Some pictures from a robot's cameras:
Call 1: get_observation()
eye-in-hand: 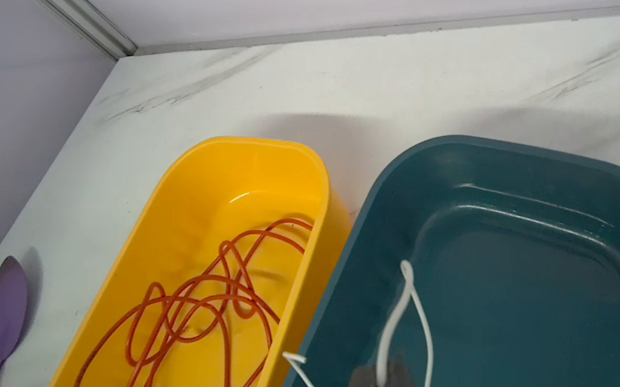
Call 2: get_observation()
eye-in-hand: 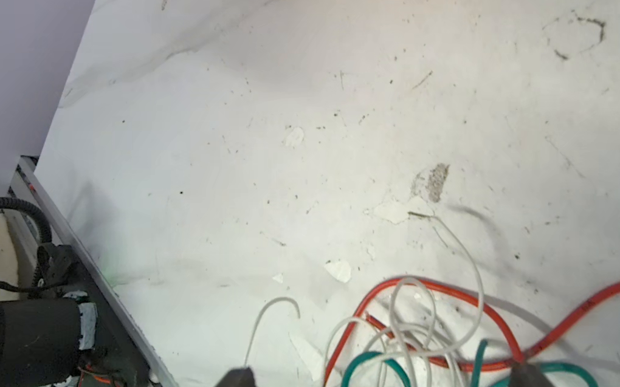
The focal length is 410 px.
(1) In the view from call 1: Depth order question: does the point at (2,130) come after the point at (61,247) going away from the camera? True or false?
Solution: true
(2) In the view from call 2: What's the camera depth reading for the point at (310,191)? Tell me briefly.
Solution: Approximately 24.5 centimeters.
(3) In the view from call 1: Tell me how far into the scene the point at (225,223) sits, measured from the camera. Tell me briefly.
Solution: Its depth is about 38.6 centimeters.
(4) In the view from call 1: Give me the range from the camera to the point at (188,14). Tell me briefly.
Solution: Estimated at 55.9 centimeters.
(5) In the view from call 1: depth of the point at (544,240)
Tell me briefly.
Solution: About 23.7 centimeters from the camera.
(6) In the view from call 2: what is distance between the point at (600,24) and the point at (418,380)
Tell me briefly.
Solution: 16.4 centimeters or so.
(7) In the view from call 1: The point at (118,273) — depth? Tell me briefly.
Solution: Depth: 33.5 centimeters.
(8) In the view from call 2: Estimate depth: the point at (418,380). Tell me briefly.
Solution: Depth: 18.7 centimeters.
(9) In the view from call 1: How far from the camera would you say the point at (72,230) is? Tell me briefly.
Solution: 50.8 centimeters.
